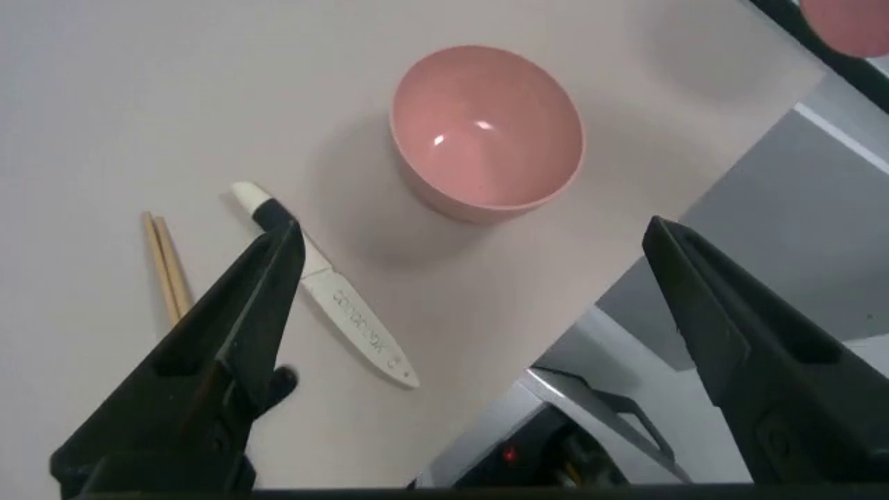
To fit around the pink bowl seen at (486, 125), the fingers should spread 5.3 inches.
The pink bowl seen at (486, 125) is at a depth of 15.1 inches.
